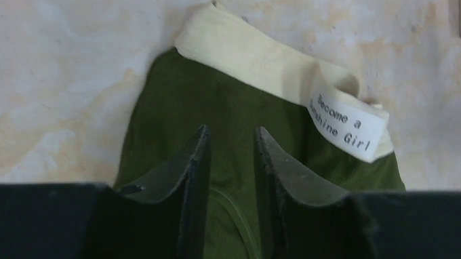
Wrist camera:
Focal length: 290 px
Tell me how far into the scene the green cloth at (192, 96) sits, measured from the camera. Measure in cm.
19 centimetres
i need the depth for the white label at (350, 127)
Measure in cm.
19 centimetres
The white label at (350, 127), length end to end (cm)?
5 centimetres
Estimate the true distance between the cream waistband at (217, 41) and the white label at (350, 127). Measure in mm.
102 millimetres
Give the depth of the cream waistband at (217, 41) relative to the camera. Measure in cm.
20 centimetres
